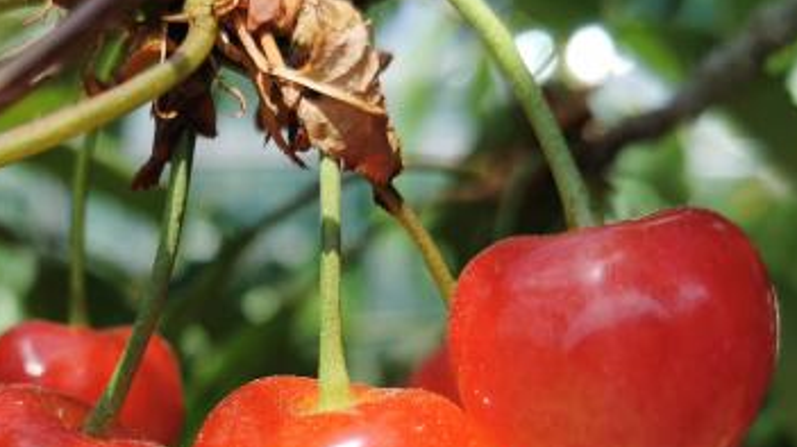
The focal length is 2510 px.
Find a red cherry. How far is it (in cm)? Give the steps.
Pixel: (616, 352)
Edges: (459, 389), (777, 311)
Span in pixels = √((777 - 459)² + (389 - 311)²) = 327 px
True span ≈ 2.3 cm
Depth = focal length · true span / span in pixels = 2510 · 2.3 / 327 = 17.7 cm
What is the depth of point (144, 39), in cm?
19.5
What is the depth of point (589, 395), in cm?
17.4
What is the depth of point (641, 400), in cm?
17.4
